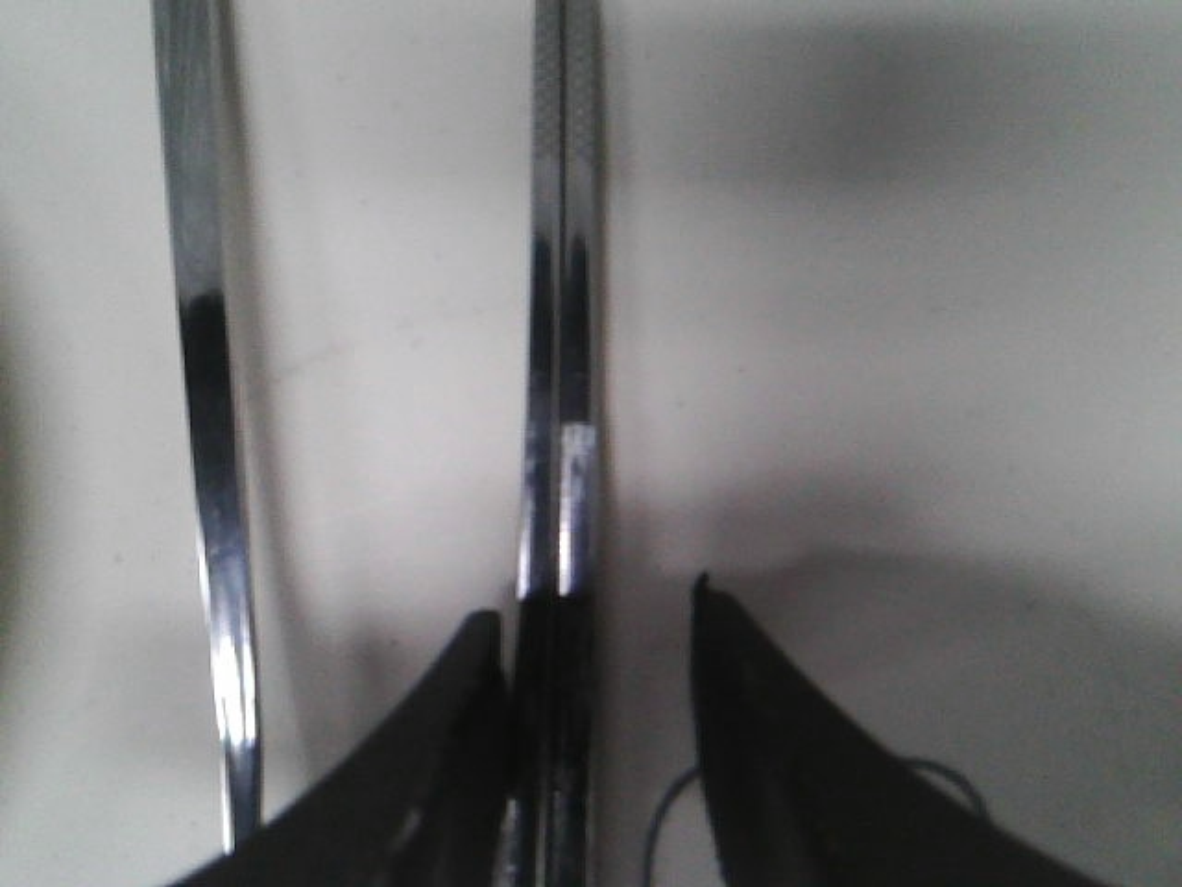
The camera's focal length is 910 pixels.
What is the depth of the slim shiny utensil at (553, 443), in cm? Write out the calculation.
Actual size ≈ 1.0 cm
Edge pixels: (524, 442), (596, 445)
Apparent size = √((596 − 524)² + (445 − 442)²) = 72 px
Distance from the camera = focal length × actual size / apparent size = 910 × 1.0 / 72 = 12.6 cm
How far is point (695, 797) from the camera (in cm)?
12.7
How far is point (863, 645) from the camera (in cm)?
12.5
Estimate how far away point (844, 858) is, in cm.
6.3
